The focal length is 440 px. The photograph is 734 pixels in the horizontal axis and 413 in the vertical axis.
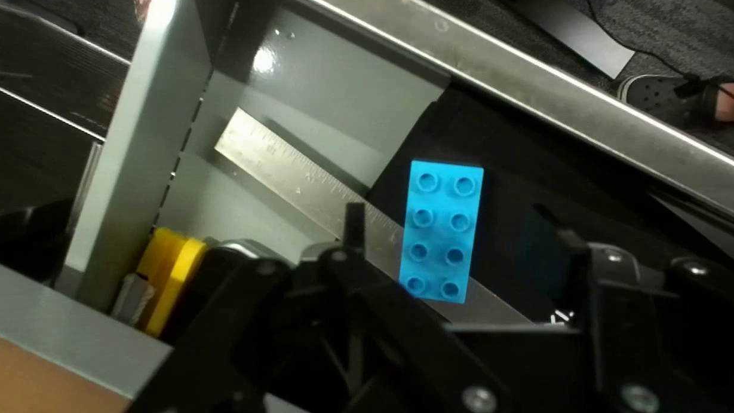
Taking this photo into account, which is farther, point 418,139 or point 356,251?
point 418,139

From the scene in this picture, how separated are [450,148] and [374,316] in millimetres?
174

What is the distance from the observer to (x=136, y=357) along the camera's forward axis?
0.173m

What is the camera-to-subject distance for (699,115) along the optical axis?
3.567 ft

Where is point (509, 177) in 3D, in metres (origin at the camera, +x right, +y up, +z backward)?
(0.081, 0.017, -0.248)

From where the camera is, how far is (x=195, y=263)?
0.836 feet

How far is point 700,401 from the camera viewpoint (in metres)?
0.077

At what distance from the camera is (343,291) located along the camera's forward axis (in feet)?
0.333

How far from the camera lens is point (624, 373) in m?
0.071

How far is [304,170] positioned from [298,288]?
0.150 metres

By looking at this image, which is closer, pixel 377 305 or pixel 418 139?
pixel 377 305

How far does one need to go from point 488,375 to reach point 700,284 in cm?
7.5

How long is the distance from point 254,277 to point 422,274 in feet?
0.481

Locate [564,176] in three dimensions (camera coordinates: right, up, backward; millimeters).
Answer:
(111, 17, -246)

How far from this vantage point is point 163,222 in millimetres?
284

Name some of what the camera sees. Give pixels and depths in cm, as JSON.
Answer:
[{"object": "metal ruler", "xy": [295, 166], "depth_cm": 25.8}]

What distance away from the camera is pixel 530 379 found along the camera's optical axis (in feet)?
0.266

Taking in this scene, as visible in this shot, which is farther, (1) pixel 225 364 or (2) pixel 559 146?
(2) pixel 559 146
